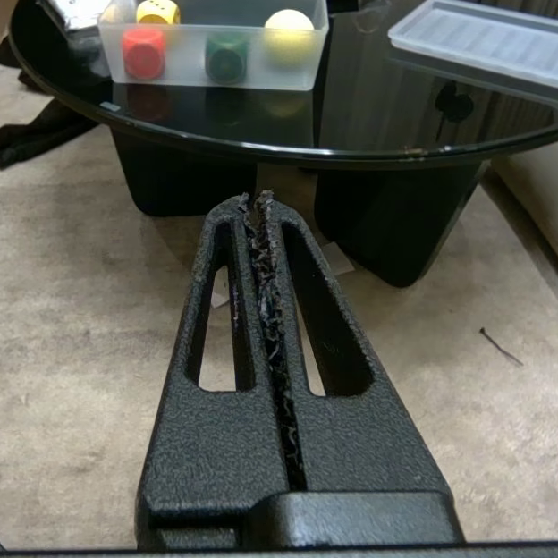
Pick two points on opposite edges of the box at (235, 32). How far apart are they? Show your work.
Real size: about 24.8 cm
Endpoints: (99, 29), (325, 35)
Size in pixels = sqrt((325 - 99)^2 + (35 - 29)^2) = 226 px
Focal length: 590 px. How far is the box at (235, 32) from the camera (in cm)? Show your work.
Distance from the camera = focal length * real size / size in pixels = 590 * 24.8 / 226 = 64.7 cm
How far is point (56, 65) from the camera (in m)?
0.74
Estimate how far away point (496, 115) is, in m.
0.63
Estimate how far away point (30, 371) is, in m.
0.89
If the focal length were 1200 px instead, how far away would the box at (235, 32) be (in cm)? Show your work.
Distance from the camera = focal length * real size / size in pixels = 1200 * 24.8 / 226 = 131.7 cm
